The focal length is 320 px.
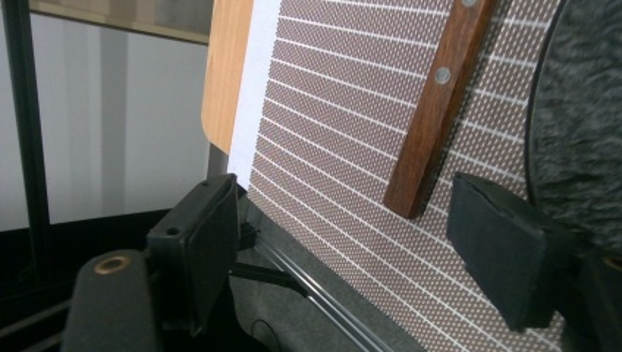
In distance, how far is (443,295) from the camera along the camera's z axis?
0.466ft

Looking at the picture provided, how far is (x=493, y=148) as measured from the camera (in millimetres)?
122

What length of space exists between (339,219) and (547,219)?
0.119 meters

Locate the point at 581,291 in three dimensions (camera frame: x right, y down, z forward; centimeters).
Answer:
(5.1, 2.2, 6.0)

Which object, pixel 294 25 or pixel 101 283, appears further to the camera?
pixel 294 25

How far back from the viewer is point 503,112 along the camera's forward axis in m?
0.118

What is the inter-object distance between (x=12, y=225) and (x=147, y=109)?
0.538m

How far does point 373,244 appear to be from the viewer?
167 millimetres

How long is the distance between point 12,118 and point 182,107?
490mm

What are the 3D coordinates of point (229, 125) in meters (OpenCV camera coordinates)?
(-0.075, -0.046, 0.290)

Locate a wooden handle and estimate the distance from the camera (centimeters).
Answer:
[439, 103], 12.3 centimeters

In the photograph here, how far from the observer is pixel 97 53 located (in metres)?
0.994

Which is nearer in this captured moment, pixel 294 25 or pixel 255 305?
pixel 294 25

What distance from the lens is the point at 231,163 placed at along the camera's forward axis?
25.9cm

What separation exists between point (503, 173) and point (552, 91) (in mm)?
39

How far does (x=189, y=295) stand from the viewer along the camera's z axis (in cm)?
6.9

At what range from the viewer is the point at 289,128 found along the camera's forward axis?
0.668 ft

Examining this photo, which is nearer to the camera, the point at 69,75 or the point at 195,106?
the point at 69,75
